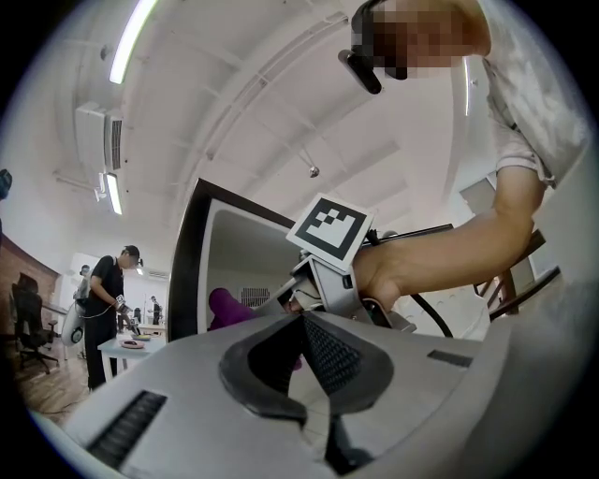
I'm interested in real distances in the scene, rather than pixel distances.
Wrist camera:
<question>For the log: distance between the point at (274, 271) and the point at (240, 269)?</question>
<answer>10.1 centimetres</answer>
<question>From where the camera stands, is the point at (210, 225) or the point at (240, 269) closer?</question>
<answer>the point at (210, 225)</answer>
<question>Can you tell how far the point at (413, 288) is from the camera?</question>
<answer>11.0 centimetres</answer>
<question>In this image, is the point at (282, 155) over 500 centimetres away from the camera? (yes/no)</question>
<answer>no</answer>
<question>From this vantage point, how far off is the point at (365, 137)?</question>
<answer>230.9 centimetres</answer>
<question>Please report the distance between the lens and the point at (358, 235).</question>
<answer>11.7 centimetres</answer>
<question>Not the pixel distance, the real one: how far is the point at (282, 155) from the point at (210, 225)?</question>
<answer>294.6 centimetres</answer>
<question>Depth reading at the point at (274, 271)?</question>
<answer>39.4 centimetres</answer>
